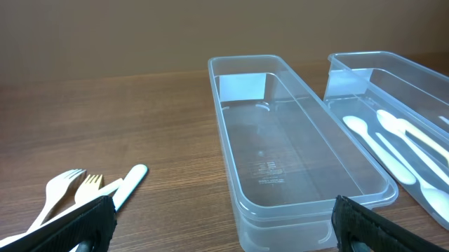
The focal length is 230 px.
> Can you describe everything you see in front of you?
I see a brown wood-grain surface with two translucent plastic bins on it, one empty and the other holding white spoons. To the left is a small pile of light-coloured utensils, including a white fork. The dark tips of my gripper show at the bottom of the view.
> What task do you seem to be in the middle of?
I seem to be sorting utensils into the plastic bins.
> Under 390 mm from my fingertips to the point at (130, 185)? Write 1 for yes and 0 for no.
1
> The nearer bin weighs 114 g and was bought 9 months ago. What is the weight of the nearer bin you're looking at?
114 g
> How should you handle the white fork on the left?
Grip it gently by the handle.
